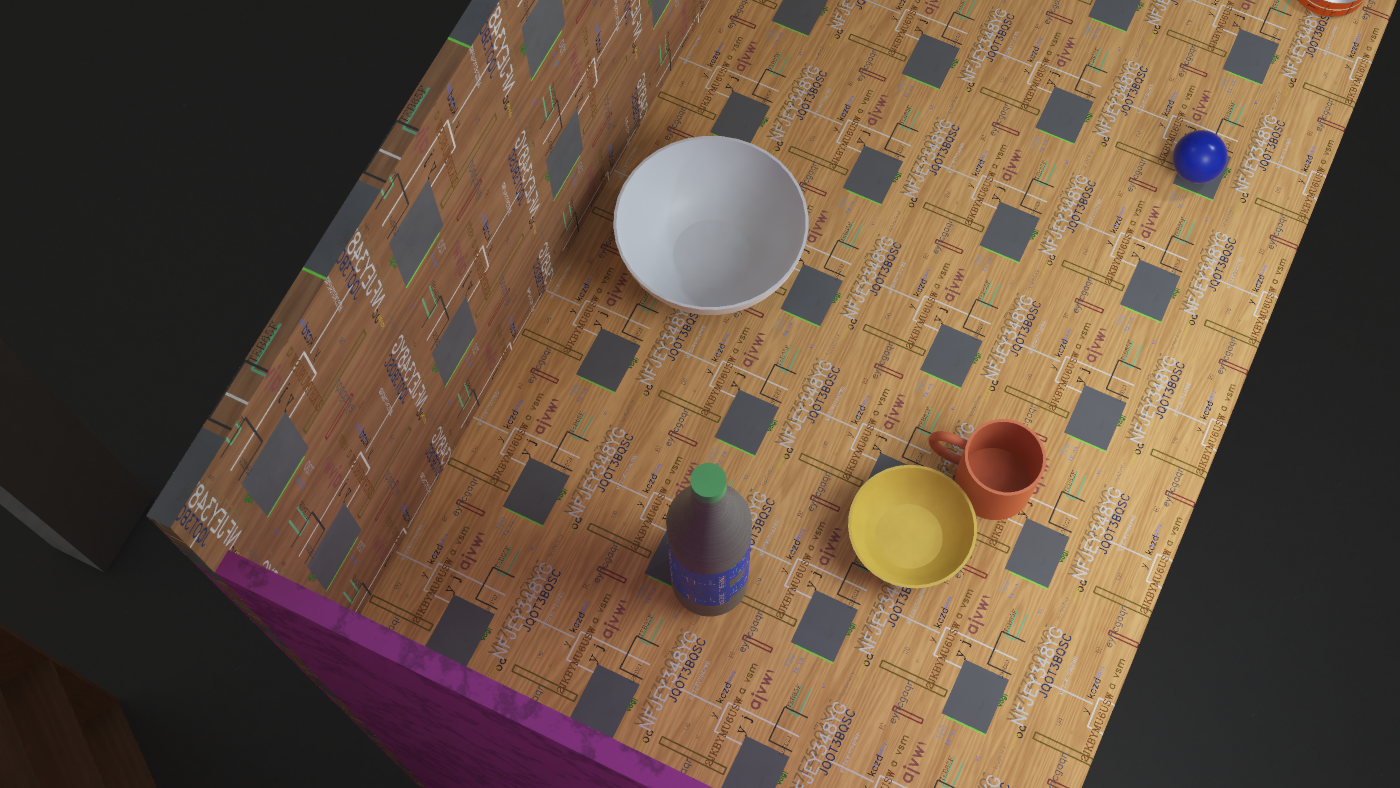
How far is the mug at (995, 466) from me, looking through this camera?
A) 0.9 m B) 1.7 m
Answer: B
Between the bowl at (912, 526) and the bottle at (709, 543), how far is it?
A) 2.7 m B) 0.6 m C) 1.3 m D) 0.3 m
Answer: D
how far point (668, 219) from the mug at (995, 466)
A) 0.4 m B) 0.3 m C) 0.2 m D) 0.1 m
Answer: A
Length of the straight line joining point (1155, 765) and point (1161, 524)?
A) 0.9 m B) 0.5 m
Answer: A
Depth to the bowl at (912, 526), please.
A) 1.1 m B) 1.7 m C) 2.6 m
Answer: B
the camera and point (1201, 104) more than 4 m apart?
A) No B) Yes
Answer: A
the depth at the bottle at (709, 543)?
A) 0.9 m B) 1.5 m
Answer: B
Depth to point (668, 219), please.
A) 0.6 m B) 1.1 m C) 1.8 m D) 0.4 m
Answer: C
